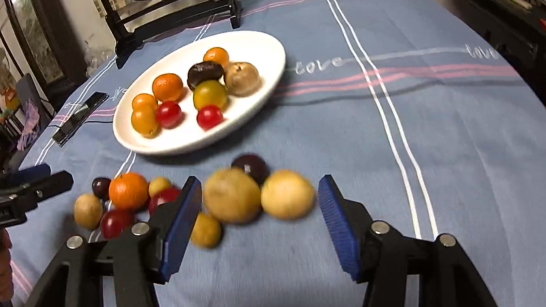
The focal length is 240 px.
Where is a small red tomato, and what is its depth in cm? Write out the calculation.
Position in the image: (210, 115)
Endpoints: (197, 123), (220, 110)
Apparent size = √((220 - 197)² + (123 - 110)²) = 26 px
Actual size ≈ 2.9 cm
Depth = focal length × actual size / apparent size = 240 × 2.9 / 26 = 26.8 cm
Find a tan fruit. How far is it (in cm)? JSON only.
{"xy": [230, 195], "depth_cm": 16.5}
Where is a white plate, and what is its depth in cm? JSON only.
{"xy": [259, 48], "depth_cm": 34.9}
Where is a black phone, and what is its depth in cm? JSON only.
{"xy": [67, 129], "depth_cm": 38.8}
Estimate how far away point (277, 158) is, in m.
0.220
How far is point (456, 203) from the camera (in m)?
0.131
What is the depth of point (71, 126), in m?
0.392
